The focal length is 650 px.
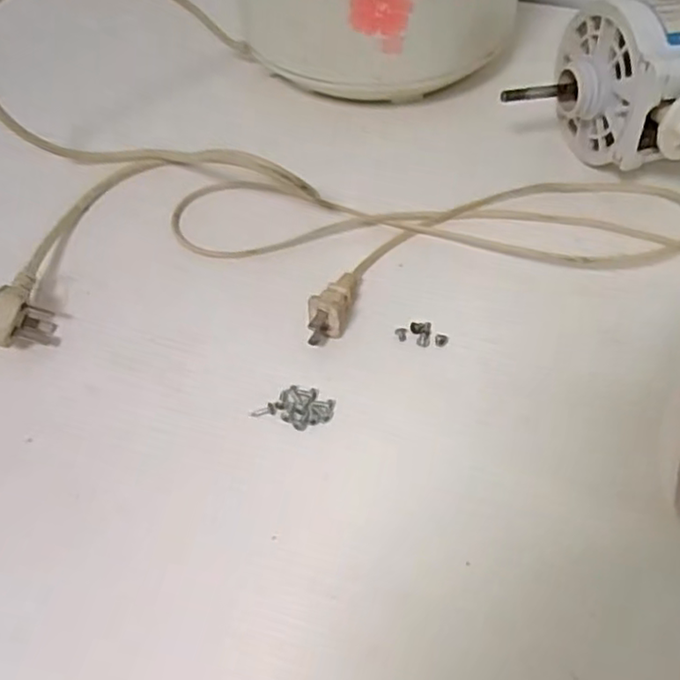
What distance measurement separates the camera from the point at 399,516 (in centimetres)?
32.2

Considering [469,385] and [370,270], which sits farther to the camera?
[370,270]

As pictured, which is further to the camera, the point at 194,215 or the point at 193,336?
the point at 194,215

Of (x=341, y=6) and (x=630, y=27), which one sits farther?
(x=341, y=6)

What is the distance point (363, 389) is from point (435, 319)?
6.7 centimetres

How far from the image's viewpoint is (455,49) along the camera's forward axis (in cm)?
47.2

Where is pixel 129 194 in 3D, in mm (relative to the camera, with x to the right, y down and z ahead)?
(-151, -105, 473)

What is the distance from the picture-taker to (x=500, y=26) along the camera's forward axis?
1.672 ft

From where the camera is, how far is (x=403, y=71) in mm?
480

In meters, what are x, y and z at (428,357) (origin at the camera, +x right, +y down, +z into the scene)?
(0.052, 0.010, 0.378)

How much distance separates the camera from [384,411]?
1.175 ft

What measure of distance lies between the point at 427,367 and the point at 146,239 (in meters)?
0.212

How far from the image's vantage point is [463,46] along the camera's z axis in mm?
477

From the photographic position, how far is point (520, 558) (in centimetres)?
30.4

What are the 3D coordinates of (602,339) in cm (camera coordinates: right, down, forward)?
(14.8, 0.0, 36.4)

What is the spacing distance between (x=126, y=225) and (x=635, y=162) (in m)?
0.344

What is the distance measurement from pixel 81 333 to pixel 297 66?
0.895ft

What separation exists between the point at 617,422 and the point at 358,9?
32.0 cm

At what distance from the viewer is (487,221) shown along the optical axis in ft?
1.441

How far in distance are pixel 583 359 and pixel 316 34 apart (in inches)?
12.03

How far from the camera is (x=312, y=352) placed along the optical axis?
14.98 inches

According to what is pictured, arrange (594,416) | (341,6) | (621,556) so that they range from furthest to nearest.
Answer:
1. (341,6)
2. (594,416)
3. (621,556)

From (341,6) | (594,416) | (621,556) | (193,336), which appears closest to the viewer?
(621,556)
